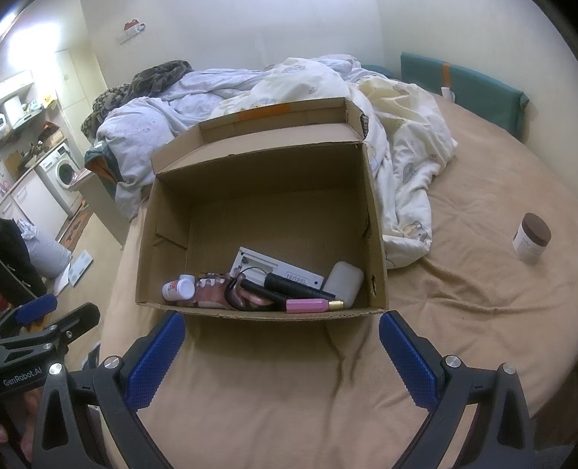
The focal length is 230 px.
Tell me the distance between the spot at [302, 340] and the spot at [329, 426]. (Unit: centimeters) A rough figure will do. Looks like 11 cm.
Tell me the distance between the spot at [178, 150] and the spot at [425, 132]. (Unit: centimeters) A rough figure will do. Looks like 47 cm.
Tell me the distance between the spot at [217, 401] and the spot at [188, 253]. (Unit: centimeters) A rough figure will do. Looks like 23 cm.
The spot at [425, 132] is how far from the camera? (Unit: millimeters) That's 379 mm.
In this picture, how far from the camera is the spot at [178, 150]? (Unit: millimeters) I'd say 346 mm.
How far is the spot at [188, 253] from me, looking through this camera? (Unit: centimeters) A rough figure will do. Depth: 35 cm.
